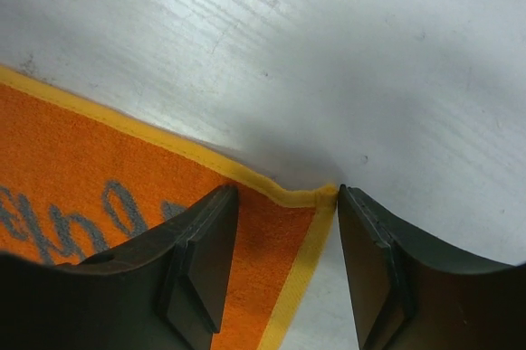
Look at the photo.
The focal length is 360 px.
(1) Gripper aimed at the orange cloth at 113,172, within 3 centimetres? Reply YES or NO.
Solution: NO
